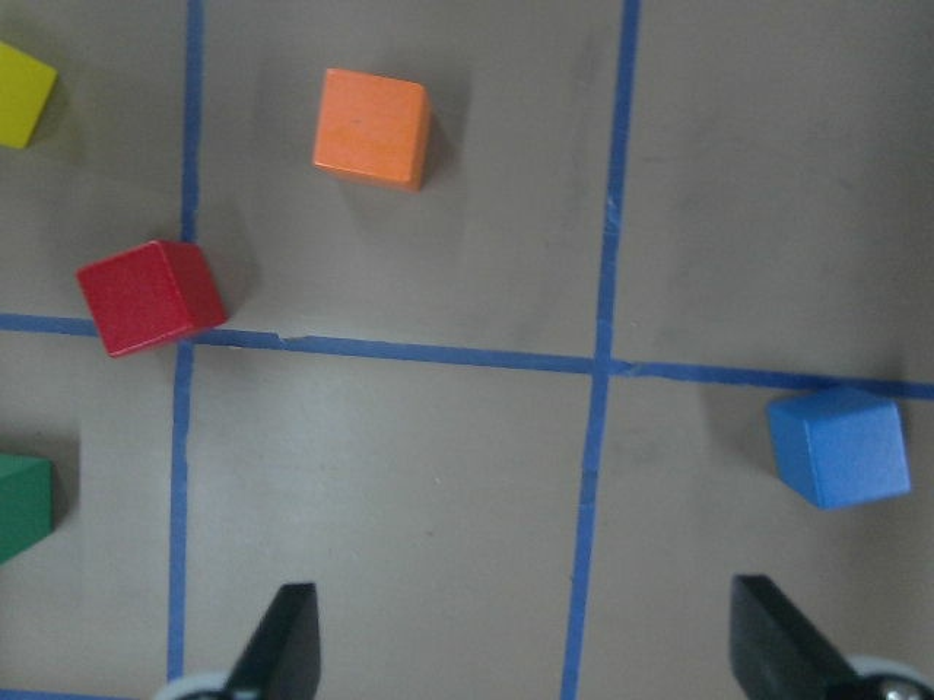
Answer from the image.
Query: How far must the fingertips go to be at the red block at [151, 295]? Measure in inches. Just the number.
Result: 10.7
